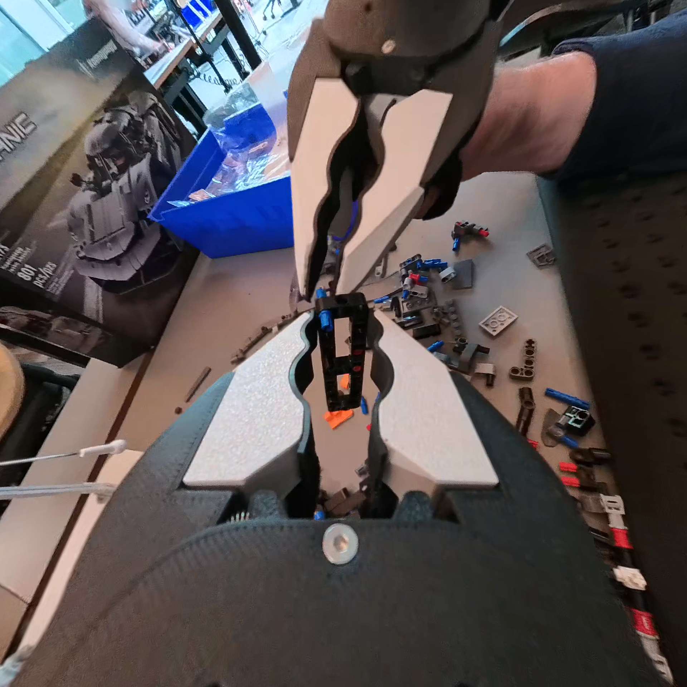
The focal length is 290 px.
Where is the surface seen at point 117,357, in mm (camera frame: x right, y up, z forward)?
(-336, -20, 428)

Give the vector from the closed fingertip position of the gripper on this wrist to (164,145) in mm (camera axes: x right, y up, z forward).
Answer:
(-291, 305, 315)

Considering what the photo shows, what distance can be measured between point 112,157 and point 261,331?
1.095 feet

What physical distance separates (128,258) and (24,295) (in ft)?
0.405

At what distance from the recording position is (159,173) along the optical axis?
0.456 m

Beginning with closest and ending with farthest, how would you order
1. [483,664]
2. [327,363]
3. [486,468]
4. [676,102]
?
[483,664] → [486,468] → [327,363] → [676,102]

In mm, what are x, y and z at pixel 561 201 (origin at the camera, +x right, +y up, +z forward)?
(183, 119, 241)

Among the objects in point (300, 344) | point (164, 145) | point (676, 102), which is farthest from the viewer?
point (164, 145)

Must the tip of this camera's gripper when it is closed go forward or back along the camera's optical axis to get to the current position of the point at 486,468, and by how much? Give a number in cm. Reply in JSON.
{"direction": "back", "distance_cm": 8.7}

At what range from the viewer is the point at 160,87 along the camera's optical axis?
1926mm

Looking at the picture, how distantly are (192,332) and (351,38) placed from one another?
14.81 inches

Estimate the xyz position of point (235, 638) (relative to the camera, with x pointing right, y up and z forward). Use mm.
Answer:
(-15, -41, 40)

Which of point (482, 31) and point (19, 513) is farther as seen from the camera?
point (19, 513)

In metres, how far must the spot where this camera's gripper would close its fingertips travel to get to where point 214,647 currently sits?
0.127

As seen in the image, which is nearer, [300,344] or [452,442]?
[452,442]

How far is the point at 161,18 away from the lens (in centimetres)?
226.5

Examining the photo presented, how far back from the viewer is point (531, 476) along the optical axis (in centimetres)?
6.3

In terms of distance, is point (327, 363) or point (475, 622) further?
point (327, 363)

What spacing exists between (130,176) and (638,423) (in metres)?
0.609

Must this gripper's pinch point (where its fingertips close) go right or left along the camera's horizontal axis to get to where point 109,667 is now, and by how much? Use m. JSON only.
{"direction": "left", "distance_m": 0.030}

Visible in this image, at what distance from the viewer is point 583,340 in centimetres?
19.6

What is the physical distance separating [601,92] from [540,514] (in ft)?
0.919

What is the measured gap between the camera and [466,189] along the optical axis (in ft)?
1.051

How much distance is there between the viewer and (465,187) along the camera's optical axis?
32.2cm

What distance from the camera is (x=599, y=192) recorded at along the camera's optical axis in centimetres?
22.9

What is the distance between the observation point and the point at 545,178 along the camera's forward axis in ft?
0.829

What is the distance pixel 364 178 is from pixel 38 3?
781.2cm
